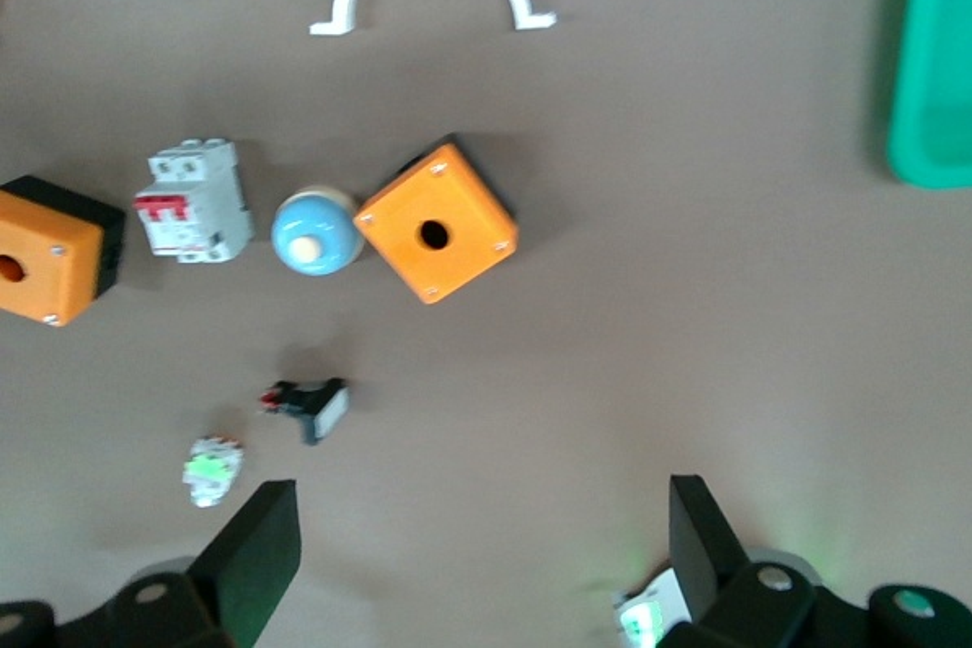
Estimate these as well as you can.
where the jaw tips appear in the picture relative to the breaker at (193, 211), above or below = below
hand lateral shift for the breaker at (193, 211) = 19.8 cm left
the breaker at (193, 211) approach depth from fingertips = 24.5 cm
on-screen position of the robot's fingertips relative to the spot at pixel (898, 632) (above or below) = above
